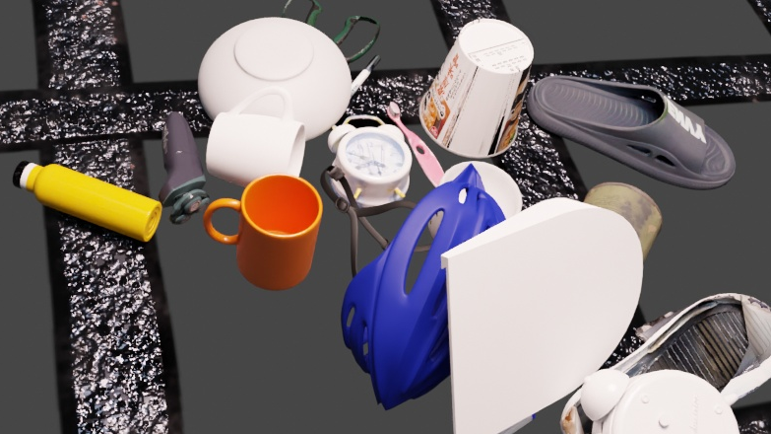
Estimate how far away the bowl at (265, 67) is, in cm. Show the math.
Endpoints: (197, 77), (351, 77)
Physical size ≈ 17.5 cm
Apparent size = 351 - 197 = 154 px
Focal length ≈ 900 px
Depth = focal length · physical size / apparent size = 900 · 17.5 / 154 = 102.3 cm
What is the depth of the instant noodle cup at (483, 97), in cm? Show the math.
Endpoints: (518, 28), (448, 151)
Physical size ≈ 16.5 cm
Apparent size = √((518 - 448)² + (151 - 28)²) = 142 px
Depth = focal length · physical size / apparent size = 900 · 16.5 / 142 = 104.6 cm
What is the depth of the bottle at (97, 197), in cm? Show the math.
Endpoints: (14, 171), (158, 224)
Physical size ≈ 15.4 cm
Apparent size = √((158 - 14)² + (224 - 171)²) = 153 px
Depth = focal length · physical size / apparent size = 900 · 15.4 / 153 = 90.6 cm
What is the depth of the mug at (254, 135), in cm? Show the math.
Endpoints: (207, 138), (307, 139)
Physical size ≈ 10.5 cm
Apparent size = √((307 - 207)² + (139 - 138)²) = 100 px
Depth = focal length · physical size / apparent size = 900 · 10.5 / 100 = 94.5 cm
